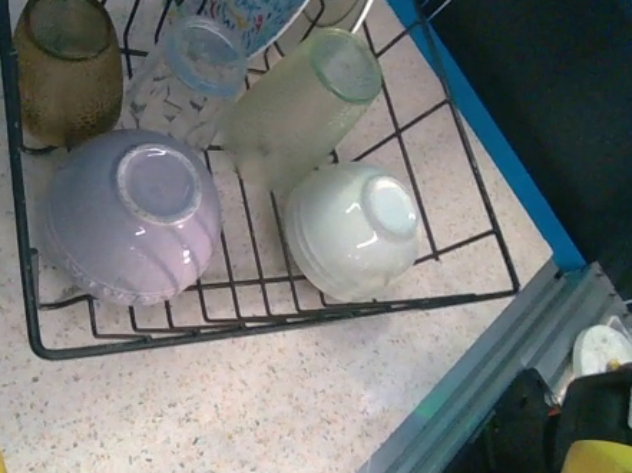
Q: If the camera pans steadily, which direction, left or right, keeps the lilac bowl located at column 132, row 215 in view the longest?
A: left
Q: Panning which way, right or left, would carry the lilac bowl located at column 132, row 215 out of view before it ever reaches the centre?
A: right
